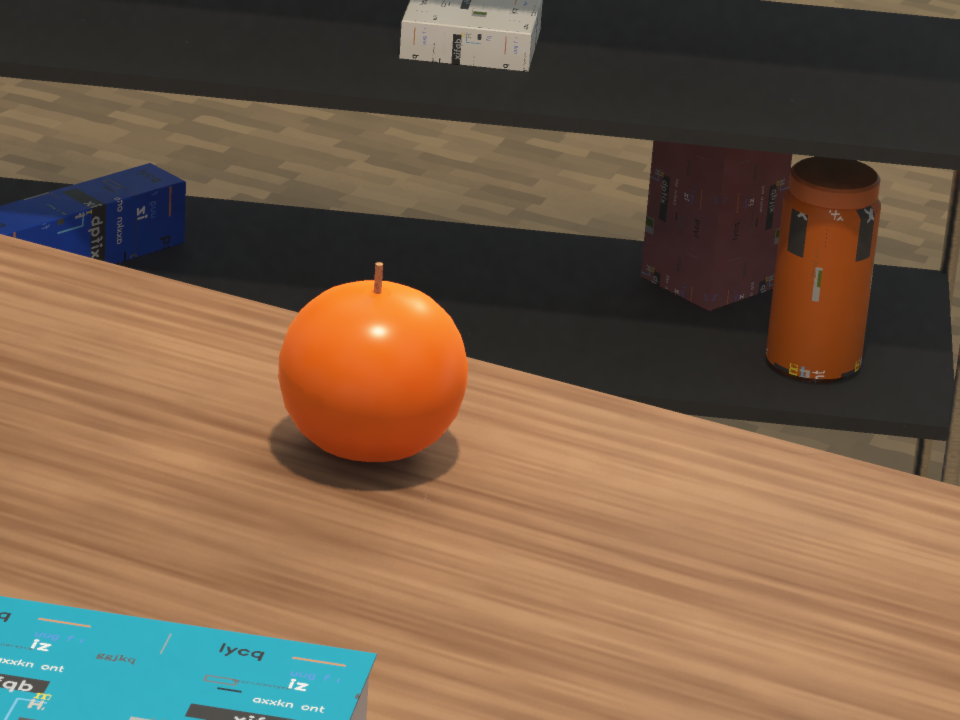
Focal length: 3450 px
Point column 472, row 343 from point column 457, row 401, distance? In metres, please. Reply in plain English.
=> It comes to 1.19 m.
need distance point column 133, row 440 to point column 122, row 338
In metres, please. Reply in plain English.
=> Somewhere around 0.08 m.
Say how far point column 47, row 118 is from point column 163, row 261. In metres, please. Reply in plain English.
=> Roughly 1.26 m.
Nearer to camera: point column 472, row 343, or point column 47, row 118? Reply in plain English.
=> It's point column 472, row 343.
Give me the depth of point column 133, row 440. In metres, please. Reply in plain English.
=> It's 1.14 m away.
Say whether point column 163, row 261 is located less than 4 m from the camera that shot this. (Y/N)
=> Y.
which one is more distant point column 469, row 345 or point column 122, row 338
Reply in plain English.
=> Looks like point column 469, row 345.
